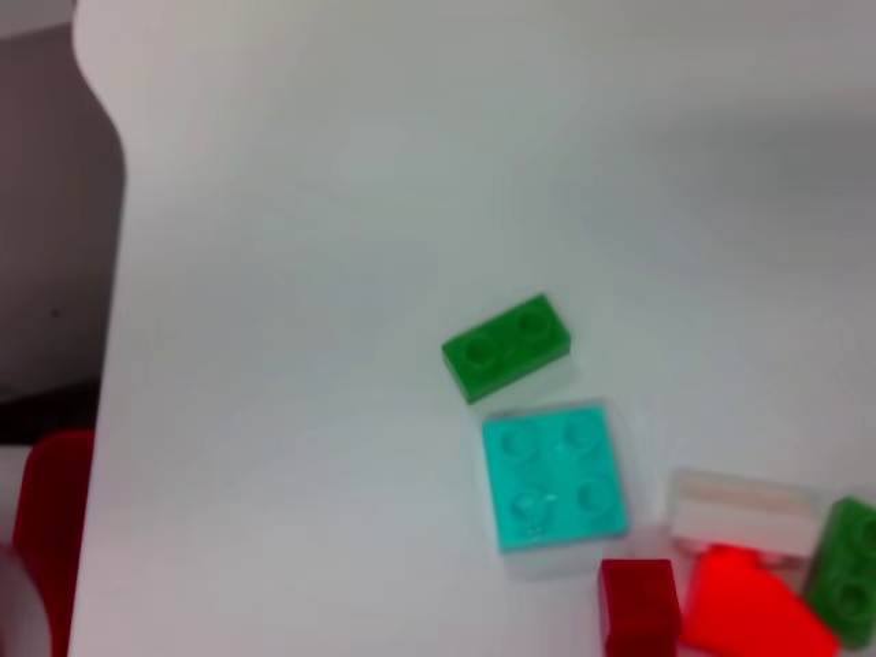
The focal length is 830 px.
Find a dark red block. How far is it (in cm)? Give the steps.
Location: (637, 608)
Edge pixels: (600, 607), (679, 607)
Apparent size = 679 - 600 = 79 px
True size ≈ 1.7 cm
Depth = focal length × true size / apparent size = 830 × 1.7 / 79 = 17.9 cm
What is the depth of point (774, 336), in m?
0.22
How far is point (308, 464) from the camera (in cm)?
21.7
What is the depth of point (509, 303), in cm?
23.1
